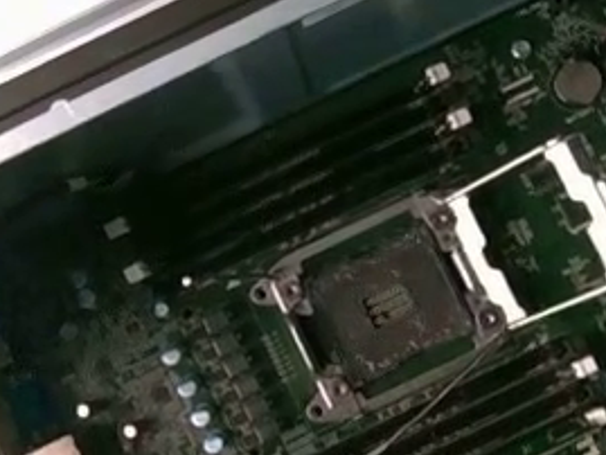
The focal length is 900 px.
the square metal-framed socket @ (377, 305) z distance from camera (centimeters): 38
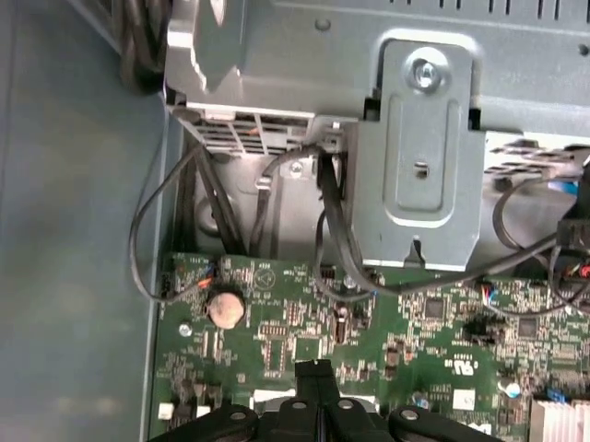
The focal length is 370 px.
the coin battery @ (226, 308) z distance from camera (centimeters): 21
